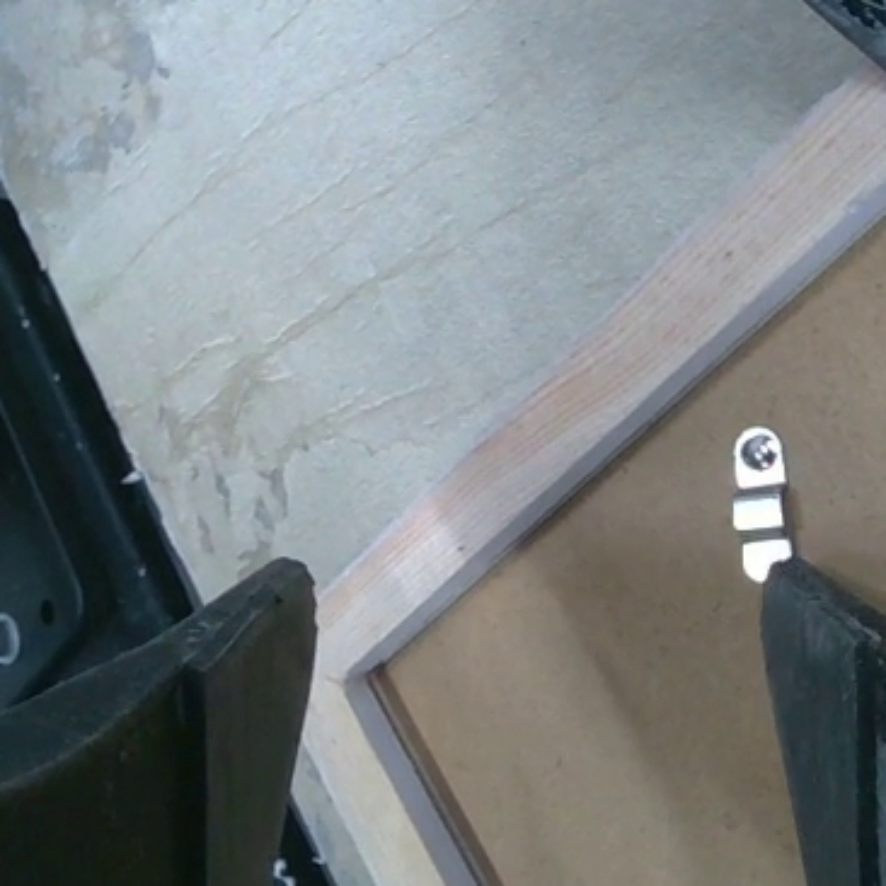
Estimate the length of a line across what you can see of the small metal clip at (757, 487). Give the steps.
Real span ≈ 2.2 cm
Edge pixels: (752, 427), (766, 576)
Span in the image = √((766 - 752)² + (576 - 427)²) = 150 px
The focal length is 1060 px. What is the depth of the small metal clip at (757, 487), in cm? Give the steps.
Distance = focal length · real span / span in the image = 1060 · 2.2 / 150 = 15.5 cm
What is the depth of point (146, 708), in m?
0.09
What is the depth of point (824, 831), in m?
0.12
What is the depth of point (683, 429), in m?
0.16
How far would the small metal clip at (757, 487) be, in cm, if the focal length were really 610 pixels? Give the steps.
Distance = focal length · real span / span in the image = 610 · 2.2 / 150 = 8.9 cm
